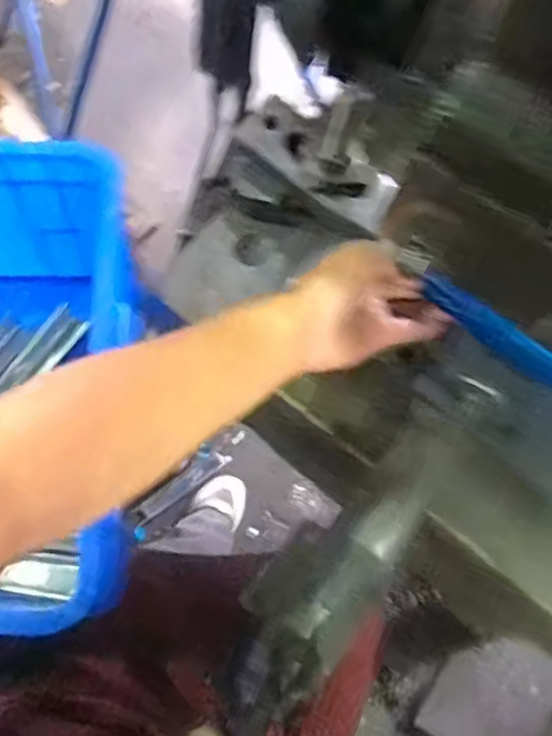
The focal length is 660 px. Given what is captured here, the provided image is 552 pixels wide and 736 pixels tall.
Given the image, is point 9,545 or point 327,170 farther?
point 327,170

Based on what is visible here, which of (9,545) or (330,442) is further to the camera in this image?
(330,442)

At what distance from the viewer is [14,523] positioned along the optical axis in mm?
293

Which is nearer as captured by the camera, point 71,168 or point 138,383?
point 138,383

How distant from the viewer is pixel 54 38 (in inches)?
63.22

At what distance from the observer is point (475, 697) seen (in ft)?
3.849

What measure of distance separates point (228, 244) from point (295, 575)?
0.259 m

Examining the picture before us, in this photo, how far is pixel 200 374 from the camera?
0.356 m

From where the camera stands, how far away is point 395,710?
46.12 inches

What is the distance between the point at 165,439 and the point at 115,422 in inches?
1.32

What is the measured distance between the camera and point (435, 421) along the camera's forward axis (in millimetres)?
483

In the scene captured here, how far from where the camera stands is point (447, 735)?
3.809ft

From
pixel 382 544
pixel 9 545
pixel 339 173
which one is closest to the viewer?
pixel 9 545

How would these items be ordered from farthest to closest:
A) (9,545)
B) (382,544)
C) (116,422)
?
(382,544), (116,422), (9,545)

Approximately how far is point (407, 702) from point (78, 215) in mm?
1023

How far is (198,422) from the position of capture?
0.363 meters

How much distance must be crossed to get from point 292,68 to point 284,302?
34.3 centimetres

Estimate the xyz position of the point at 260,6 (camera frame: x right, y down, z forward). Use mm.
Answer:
(-16, -324, 600)

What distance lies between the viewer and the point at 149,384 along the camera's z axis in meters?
0.340

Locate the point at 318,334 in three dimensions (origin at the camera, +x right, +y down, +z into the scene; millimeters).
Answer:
(23, -19, 392)

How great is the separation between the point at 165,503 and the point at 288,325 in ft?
2.896

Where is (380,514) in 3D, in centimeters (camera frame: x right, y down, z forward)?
(6.2, 8.9, 41.5)

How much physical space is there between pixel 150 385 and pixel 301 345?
95 millimetres
